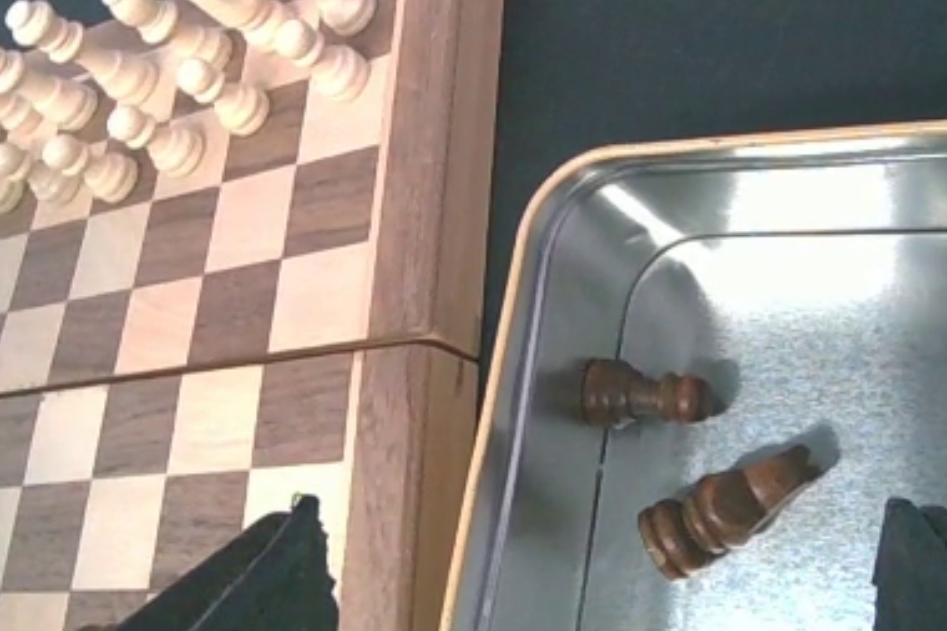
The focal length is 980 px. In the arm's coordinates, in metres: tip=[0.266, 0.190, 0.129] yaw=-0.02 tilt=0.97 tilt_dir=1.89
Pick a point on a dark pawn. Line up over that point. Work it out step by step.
Dark pawn: at (694, 529)
Where the gripper would land: (863, 622)
Offset right in the image ≈ -0.029 m
Offset up in the image ≈ 0.017 m
Image right, in the arm's axes = (cos(yaw), sin(yaw)) = (cos(-0.02), sin(-0.02)) = (1.000, -0.020)
Image up, in the arm's axes = (-sin(yaw), cos(yaw)) = (0.020, 1.000)
Move = offset right * image right + offset up * image up = -0.029 * (1.000, -0.020) + 0.017 * (0.020, 1.000) = (-0.029, 0.018) m
Target = tip + move = (0.266, 0.190) + (-0.029, 0.018) = (0.237, 0.208) m
Length of the move = sqrt((-0.029)^2 + 0.018^2) = 0.034 m
Lined up to begin with (within 0.02 m)? 0.034 >= 0.02, so no
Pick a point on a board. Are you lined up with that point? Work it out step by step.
Board: at (327, 230)
Where the gripper would land: (863, 622)
Offset right in the image ≈ -0.129 m
Offset up in the image ≈ 0.100 m
Image right, in the arm's axes = (cos(yaw), sin(yaw)) = (cos(-0.02), sin(-0.02)) = (1.000, -0.020)
Image up, in the arm's axes = (-sin(yaw), cos(yaw)) = (0.020, 1.000)
Move = offset right * image right + offset up * image up = -0.129 * (1.000, -0.020) + 0.100 * (0.020, 1.000) = (-0.127, 0.103) m
Target = tip + move = (0.266, 0.190) + (-0.127, 0.103) = (0.139, 0.293) m
Length of the move = sqrt((-0.127)^2 + 0.103^2) = 0.164 m
Lined up (within 0.02 m)? 0.164 >= 0.02, so no
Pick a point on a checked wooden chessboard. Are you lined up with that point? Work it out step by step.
Checked wooden chessboard: at (63, 395)
Where the gripper would land: (863, 622)
Offset right in the image ≈ -0.228 m
Offset up in the image ≈ 0.066 m
Image right, in the arm's axes = (cos(yaw), sin(yaw)) = (cos(-0.02), sin(-0.02)) = (1.000, -0.020)
Image up, in the arm's axes = (-sin(yaw), cos(yaw)) = (0.020, 1.000)
Move = offset right * image right + offset up * image up = -0.228 * (1.000, -0.020) + 0.066 * (0.020, 1.000) = (-0.227, 0.071) m
Target = tip + move = (0.266, 0.190) + (-0.227, 0.071) = (0.039, 0.261) m
Length of the move = sqrt((-0.227)^2 + 0.071^2) = 0.238 m
Lined up (within 0.02 m)? 0.238 >= 0.02, so no
